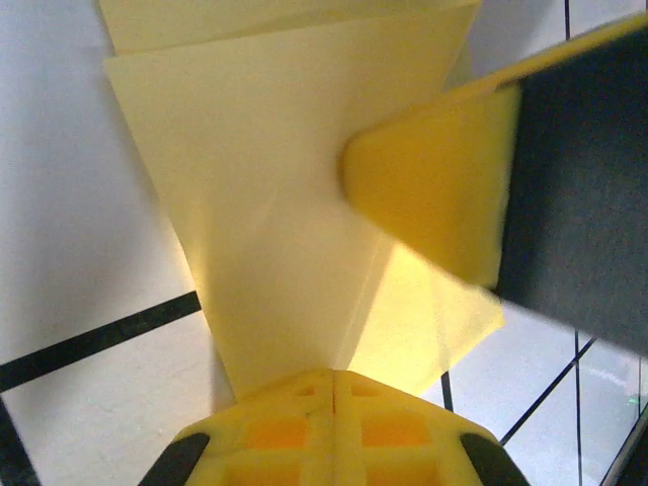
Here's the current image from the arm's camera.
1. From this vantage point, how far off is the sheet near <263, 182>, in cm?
8.0 centimeters
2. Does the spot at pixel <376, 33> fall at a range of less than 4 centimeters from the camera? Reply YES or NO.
NO
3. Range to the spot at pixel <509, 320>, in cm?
14.8 centimeters
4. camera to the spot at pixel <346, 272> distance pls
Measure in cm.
9.6 centimeters
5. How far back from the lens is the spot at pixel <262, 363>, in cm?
8.4 centimeters
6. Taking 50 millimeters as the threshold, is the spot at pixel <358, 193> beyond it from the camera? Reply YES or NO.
YES
